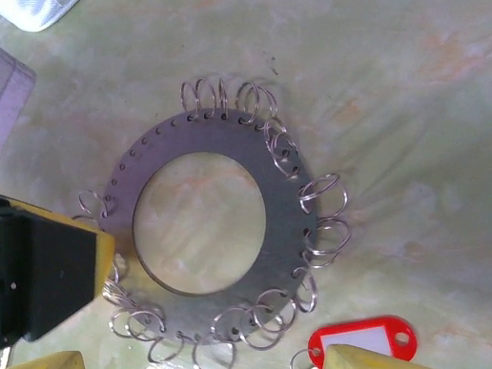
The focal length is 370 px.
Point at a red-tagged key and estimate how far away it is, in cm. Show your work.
Pixel: (388, 335)
Opposite edges: (308, 346), (415, 336)
Apparent size = √((415 - 308)² + (346 - 336)²) = 107 px
Physical size ≈ 4.9 cm
Depth = focal length × physical size / apparent size = 370 × 4.9 / 107 = 16.9 cm
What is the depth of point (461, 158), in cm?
17.1
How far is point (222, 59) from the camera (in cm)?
22.9
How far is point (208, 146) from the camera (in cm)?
22.6
